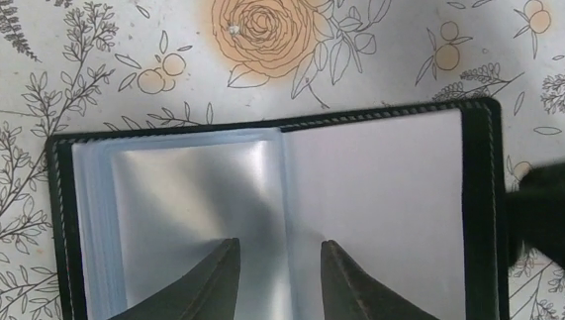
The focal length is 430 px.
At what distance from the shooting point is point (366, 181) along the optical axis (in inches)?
5.97

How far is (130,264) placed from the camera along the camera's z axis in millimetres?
149

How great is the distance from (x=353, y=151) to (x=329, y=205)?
2.2cm

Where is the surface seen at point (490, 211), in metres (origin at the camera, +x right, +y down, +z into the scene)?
(0.070, 0.017, 0.141)

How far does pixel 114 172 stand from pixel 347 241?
0.283ft

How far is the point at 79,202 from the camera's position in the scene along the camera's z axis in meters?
0.15

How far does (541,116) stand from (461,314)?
0.10 meters

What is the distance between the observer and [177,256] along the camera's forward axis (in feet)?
0.49

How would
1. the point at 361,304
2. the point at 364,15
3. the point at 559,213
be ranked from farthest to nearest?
1. the point at 364,15
2. the point at 559,213
3. the point at 361,304

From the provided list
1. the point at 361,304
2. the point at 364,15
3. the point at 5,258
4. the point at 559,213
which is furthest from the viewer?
the point at 364,15

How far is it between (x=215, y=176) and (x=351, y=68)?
2.71 inches

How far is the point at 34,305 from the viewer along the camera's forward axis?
148 millimetres

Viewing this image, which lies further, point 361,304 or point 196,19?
point 196,19

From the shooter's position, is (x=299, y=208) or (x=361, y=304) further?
(x=299, y=208)

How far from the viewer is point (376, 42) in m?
0.17

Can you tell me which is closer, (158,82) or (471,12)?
(158,82)

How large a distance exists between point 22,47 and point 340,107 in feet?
0.38

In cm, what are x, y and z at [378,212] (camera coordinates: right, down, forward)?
(3.4, 1.9, 15.1)

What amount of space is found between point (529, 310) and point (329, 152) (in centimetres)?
11.8

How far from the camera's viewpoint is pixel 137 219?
0.489 feet

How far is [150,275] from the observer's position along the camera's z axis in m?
0.15

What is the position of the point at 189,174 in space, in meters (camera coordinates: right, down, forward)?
(-0.033, 0.005, 0.153)

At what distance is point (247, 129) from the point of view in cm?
16.0
